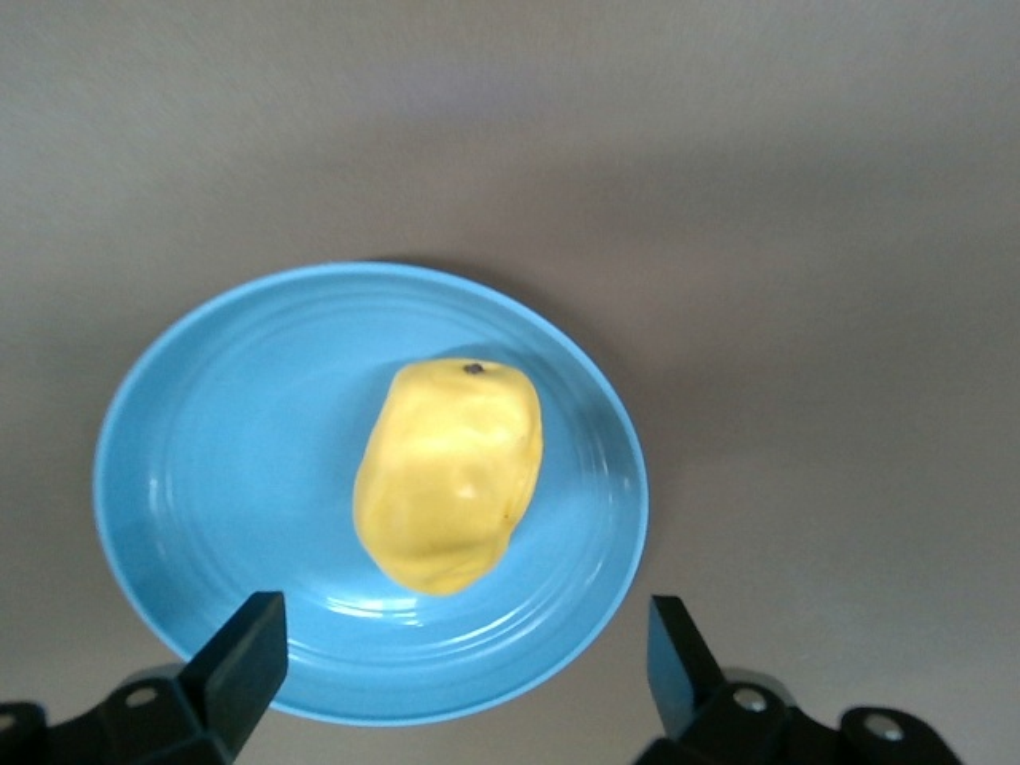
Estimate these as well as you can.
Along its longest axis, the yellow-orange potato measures 8 cm.
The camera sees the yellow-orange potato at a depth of 20 cm.
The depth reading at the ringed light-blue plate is 23 cm.
